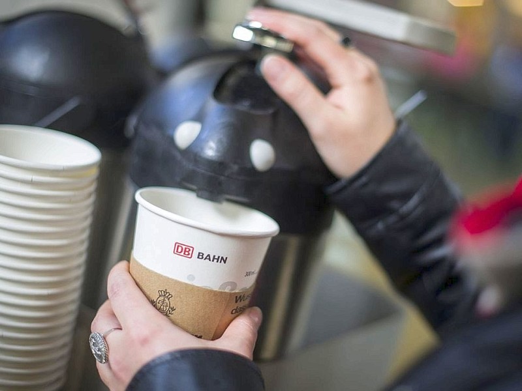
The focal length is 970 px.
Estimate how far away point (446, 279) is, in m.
0.79
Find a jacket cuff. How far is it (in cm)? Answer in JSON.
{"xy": [388, 182], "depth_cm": 75.1}
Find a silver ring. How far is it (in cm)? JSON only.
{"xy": [100, 345], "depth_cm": 61.5}
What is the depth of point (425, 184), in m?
0.77
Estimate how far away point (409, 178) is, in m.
0.76
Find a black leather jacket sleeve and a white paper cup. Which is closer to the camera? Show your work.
Black leather jacket sleeve: at (411, 227), depth ≈ 77.1 cm
White paper cup: at (197, 257), depth ≈ 59.8 cm
Compare the depths: 59.8 < 77.1
Closer to the camera: white paper cup
